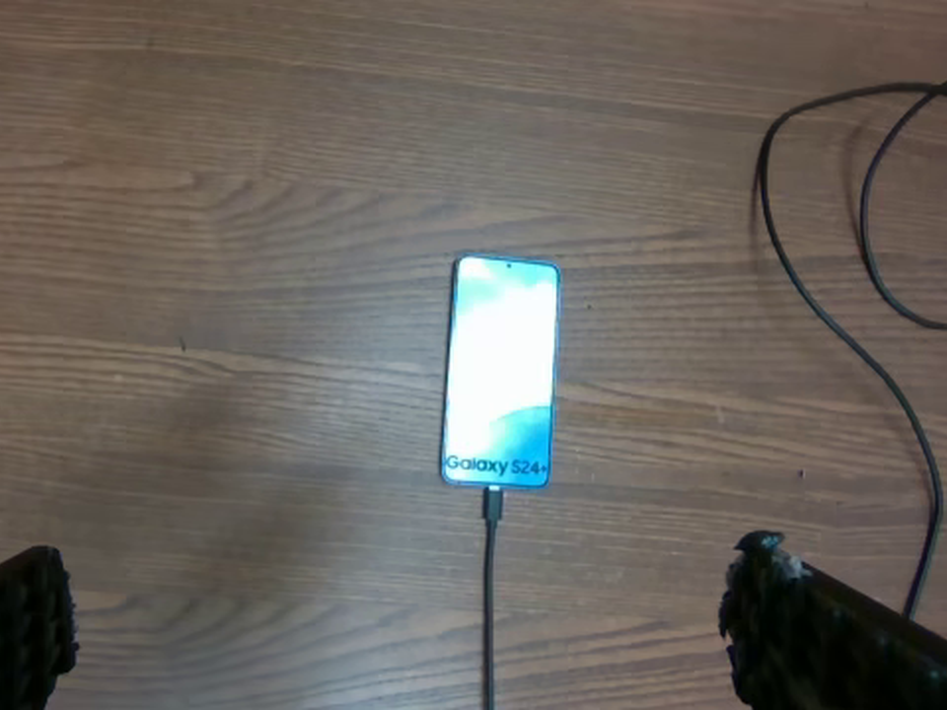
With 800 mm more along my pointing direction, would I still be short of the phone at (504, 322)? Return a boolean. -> False
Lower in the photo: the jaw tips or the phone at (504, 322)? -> The jaw tips
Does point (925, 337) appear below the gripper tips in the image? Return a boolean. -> False
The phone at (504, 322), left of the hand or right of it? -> right
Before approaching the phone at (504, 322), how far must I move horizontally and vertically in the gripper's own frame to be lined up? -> 86 mm to the right / 104 mm down
